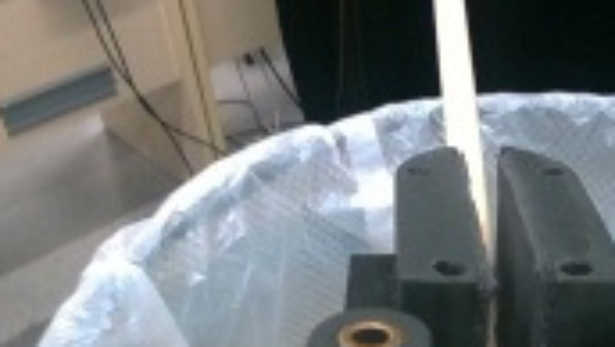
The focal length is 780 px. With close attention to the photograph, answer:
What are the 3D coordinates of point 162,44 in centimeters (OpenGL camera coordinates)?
(-27.5, 24.9, -154.7)

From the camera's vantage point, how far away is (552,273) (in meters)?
0.074

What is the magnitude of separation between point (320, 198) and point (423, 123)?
1.72 inches

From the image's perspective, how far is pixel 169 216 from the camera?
0.745 ft

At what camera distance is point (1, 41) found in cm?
136.2

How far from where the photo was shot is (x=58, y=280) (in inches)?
64.26

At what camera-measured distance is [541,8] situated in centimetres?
121.7

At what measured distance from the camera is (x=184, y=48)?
5.154 feet

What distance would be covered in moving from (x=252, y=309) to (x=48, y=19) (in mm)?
1263

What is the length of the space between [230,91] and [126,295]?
79.83 inches

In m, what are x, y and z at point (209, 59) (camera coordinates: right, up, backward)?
(-0.195, 0.234, -1.621)

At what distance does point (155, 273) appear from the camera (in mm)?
216

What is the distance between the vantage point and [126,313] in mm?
203

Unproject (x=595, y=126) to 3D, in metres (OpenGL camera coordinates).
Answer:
(0.096, 0.015, -0.249)

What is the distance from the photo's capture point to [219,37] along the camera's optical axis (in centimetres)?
161.7
